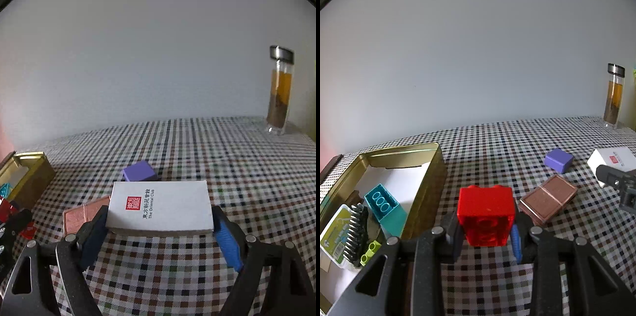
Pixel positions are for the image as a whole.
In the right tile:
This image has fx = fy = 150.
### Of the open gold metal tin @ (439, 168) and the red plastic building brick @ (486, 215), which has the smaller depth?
the red plastic building brick

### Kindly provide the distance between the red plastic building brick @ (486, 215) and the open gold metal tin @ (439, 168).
roughly 14.6 cm

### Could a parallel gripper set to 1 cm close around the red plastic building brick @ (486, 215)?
no

